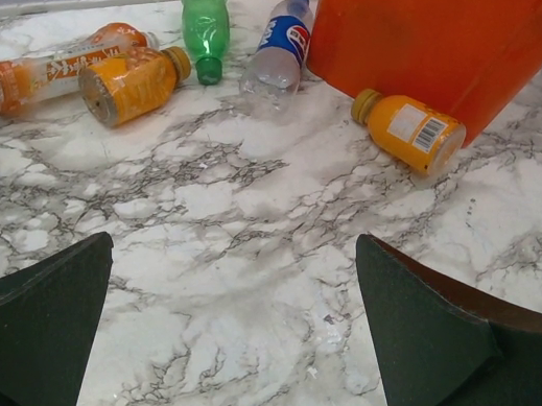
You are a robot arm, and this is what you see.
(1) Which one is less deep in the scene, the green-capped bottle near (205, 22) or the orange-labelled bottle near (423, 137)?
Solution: The orange-labelled bottle.
